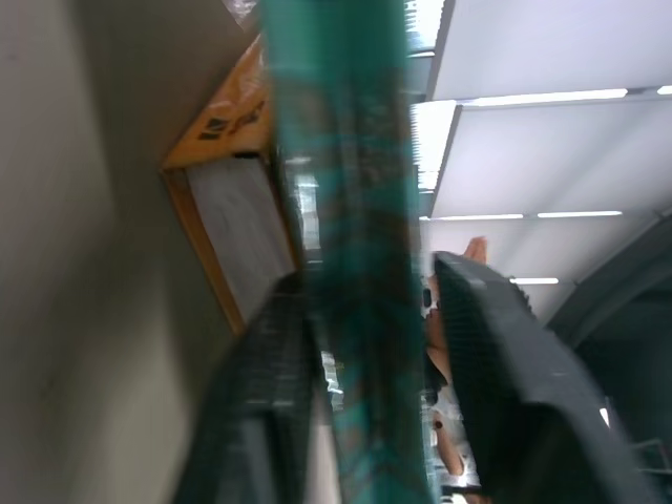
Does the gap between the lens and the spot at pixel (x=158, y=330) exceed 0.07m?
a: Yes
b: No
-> a
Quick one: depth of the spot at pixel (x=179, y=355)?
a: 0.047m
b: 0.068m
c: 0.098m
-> c
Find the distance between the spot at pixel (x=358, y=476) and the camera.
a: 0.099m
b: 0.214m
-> a
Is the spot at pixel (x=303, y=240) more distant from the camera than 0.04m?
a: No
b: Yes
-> b
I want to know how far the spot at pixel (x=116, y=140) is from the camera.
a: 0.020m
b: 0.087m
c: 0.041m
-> b
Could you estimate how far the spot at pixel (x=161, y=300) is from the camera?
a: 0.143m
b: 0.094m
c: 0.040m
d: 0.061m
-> b
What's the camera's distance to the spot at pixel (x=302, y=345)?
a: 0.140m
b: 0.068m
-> b
